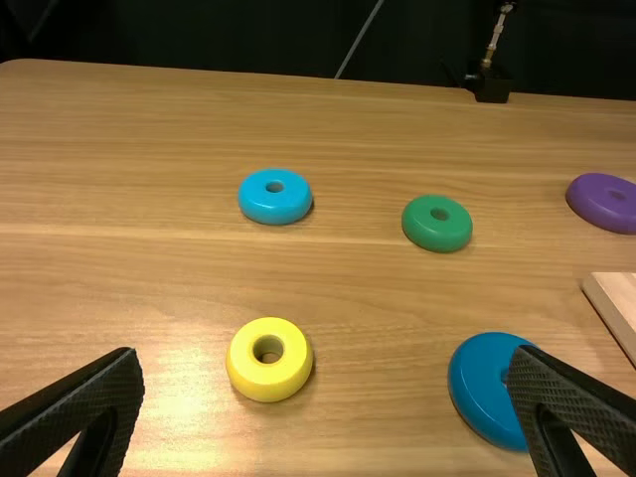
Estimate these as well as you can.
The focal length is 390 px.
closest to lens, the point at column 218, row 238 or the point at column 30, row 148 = the point at column 218, row 238
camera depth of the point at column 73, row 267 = 27.2 cm
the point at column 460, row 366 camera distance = 21.9 cm
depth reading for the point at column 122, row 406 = 7.3 cm
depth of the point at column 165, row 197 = 34.0 cm
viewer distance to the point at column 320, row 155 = 41.3 cm
